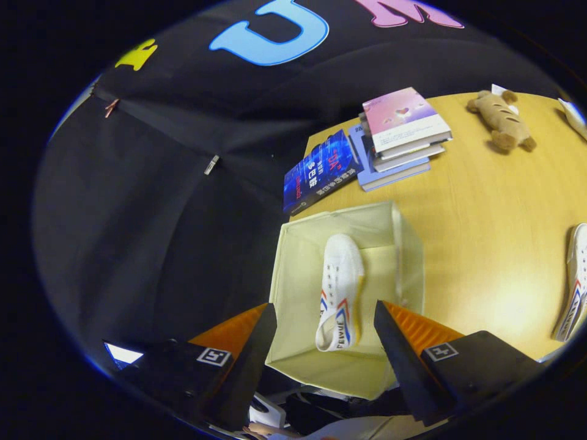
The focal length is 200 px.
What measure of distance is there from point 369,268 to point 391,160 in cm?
25.6

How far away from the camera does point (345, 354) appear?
0.280 metres

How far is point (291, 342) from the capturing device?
28.0 cm

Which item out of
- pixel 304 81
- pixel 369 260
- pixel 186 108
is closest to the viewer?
pixel 369 260

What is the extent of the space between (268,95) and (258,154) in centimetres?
36.5

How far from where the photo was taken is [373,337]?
0.937ft

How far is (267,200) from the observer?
975 mm

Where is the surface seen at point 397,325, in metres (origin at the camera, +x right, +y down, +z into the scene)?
(0.059, 0.072, 0.091)

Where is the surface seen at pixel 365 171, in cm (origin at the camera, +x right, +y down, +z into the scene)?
(16.1, -12.9, 42.3)

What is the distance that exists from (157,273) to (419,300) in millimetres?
853

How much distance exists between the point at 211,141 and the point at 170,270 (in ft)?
2.117

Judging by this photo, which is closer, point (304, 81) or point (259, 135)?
point (304, 81)

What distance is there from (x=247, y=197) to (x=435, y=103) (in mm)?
862

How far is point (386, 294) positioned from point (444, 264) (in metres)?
0.124

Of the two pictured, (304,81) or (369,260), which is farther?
(304,81)

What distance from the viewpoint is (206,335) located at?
0.289ft

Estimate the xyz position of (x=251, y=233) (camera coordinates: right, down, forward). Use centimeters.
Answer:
(-19.3, 6.7, 90.5)

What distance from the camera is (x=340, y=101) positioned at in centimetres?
57.5

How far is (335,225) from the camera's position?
11.44 inches

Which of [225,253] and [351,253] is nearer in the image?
[351,253]

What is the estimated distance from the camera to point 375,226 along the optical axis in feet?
0.891

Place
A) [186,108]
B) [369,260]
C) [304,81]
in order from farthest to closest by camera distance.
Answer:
1. [186,108]
2. [304,81]
3. [369,260]

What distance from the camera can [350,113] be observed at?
24.81 inches
